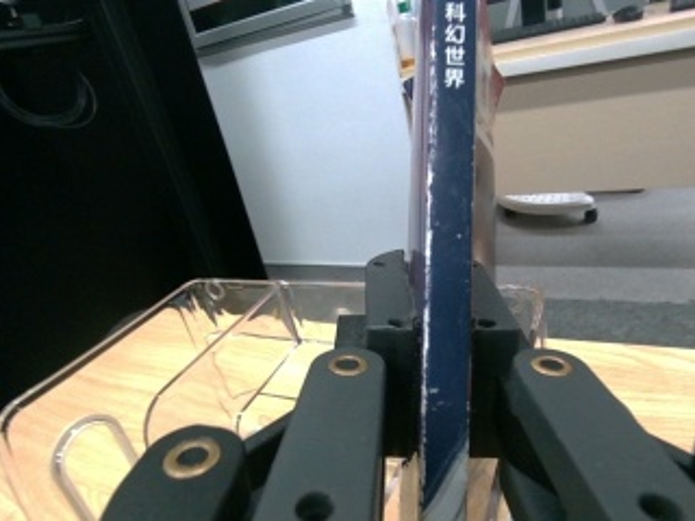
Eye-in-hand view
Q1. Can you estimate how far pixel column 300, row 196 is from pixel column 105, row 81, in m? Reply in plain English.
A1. Pixel column 105, row 81 and pixel column 300, row 196 sit about 0.710 meters from each other.

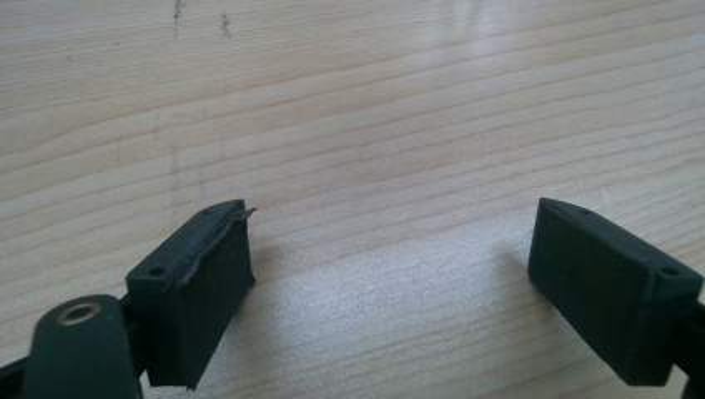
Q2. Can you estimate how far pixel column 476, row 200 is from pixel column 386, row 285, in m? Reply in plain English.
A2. Pixel column 386, row 285 and pixel column 476, row 200 sit about 0.042 meters from each other.

